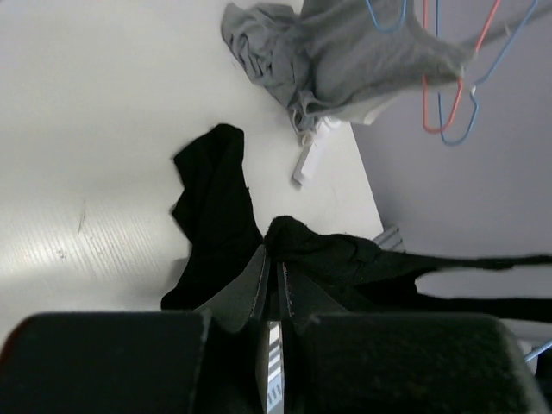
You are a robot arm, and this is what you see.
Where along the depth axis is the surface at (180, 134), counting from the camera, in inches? Approximately 19.5 in.
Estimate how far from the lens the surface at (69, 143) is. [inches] 15.7 in from the camera.
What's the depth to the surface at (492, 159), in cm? The camera is 66.5 cm from the surface at (492, 159).
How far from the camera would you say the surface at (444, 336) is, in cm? I'd say 3.3 cm.
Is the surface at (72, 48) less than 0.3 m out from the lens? no
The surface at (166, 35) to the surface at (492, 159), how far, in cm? Estimated: 63.4 cm.
